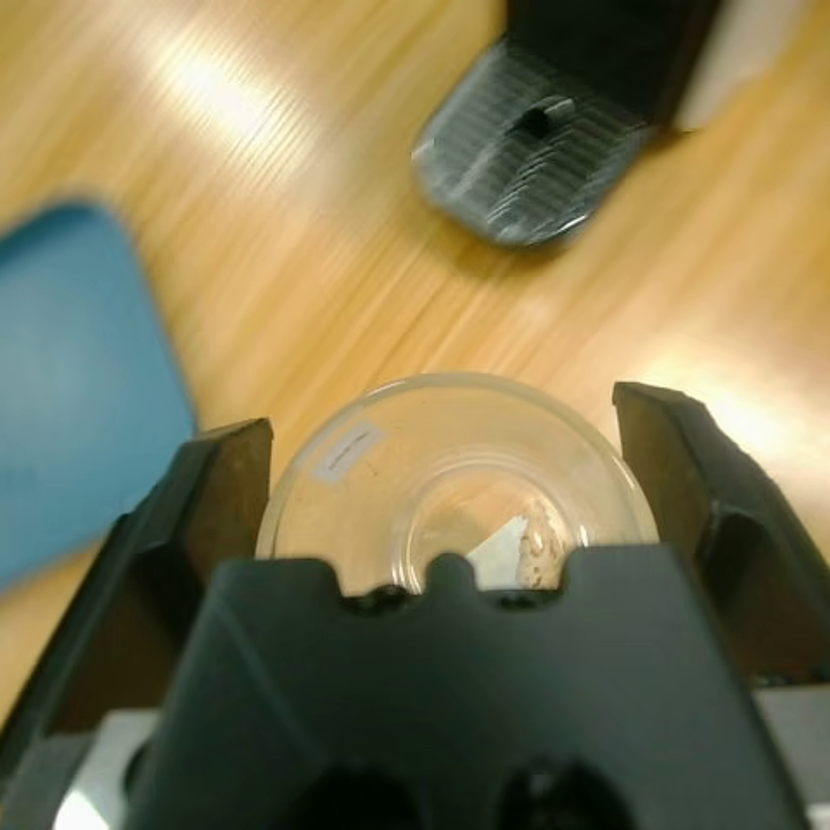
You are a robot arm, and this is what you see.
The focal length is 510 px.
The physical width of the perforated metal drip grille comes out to 81mm.
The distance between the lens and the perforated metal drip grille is 219mm.
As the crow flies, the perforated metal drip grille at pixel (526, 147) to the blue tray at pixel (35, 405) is 268mm.
